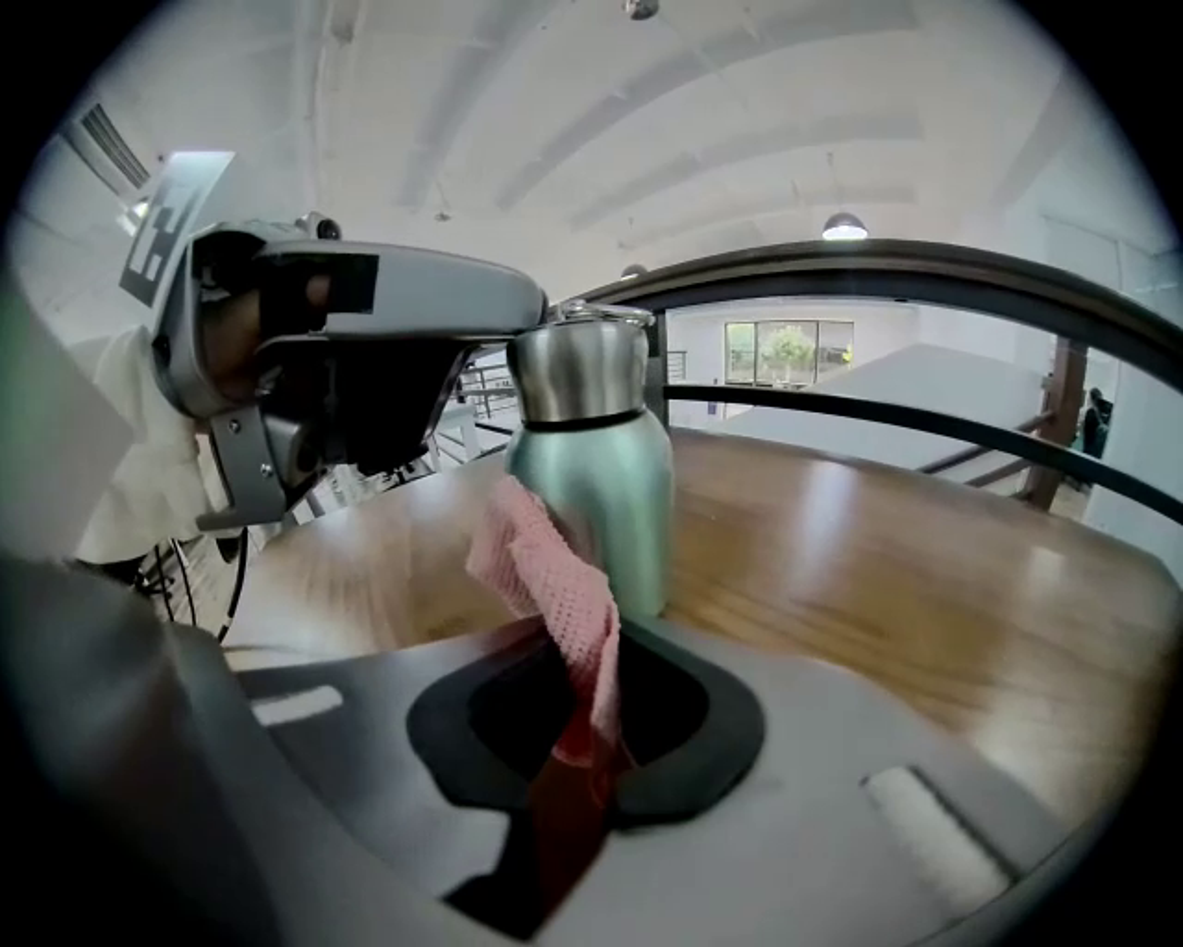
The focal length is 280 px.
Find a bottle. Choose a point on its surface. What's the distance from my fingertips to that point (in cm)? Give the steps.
Where the fingertips would meet: at (571, 607), depth ~ 10.7 cm
Bottle: at (588, 448), depth ~ 9.1 cm
Forward = object depth - fingertip depth = 9.1 - 10.7 = -1.6 cm
Right of the fingertips ~ 0.7 cm
Down from the fingertips ~ -6.2 cm
Distance = sqrt(forward**2 + right**2 + down**2) = sqrt((-1.6)**2 + 0.7**2 + (-6.2)**2) = 6.4 cm
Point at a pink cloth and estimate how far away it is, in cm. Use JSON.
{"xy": [585, 613], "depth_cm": 7.4}
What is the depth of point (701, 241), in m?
4.33
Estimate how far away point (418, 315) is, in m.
0.08
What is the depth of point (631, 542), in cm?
10.0
